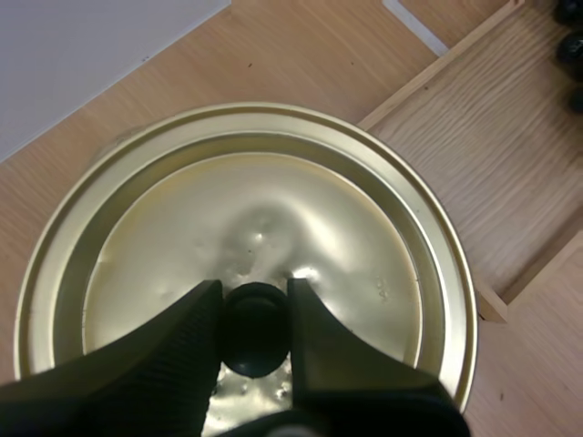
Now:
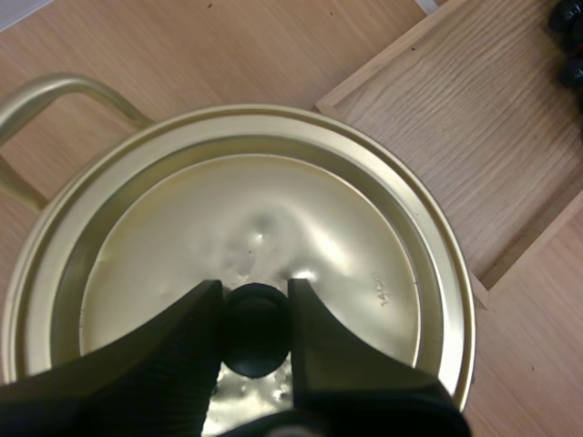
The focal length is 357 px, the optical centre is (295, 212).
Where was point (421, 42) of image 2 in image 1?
[433, 81]
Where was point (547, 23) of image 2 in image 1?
[556, 55]
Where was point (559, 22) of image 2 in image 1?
[566, 53]
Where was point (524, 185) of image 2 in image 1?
[542, 205]
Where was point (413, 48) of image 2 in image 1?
[426, 87]
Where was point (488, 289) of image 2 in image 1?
[507, 303]
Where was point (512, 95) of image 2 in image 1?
[524, 123]
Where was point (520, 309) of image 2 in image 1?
[547, 327]
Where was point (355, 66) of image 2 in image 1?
[375, 105]
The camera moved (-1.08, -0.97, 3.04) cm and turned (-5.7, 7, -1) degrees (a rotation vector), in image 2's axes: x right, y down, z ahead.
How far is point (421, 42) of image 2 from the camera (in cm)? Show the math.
Match in image 1: (433, 81)
Lens distortion: small
Without the rotation = (433, 81) rotated by (5.7, -7, 1) degrees = (392, 47)
Shift in x = 392 - 421 = -29 px
Pixels from centre = 392 - 295 = 97 px
Depth = (focal length × move right - pixels from centre × move ahead) / shift = (357 × (-1.08) - 97 × 3.04) / (-29) = (-385.56 - 294.88) / (-29) = -680.44 / (-29) = 23.5 cm
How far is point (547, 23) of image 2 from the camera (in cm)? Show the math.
Match in image 1: (556, 55)
Lens distortion: small
Without the rotation = (556, 55) rotated by (5.7, -7, 1) degrees = (507, 29)
Shift in x = 507 - 547 = -40 px
Pixels from centre = 507 - 295 = 212 px
Depth = (focal length × move right - pixels from centre × move ahead) / shift = (357 × (-1.08) - 212 × 3.04) / (-40) = (-385.56 - 644.48) / (-40) = -1030.04 / (-40) = 25.8 cm
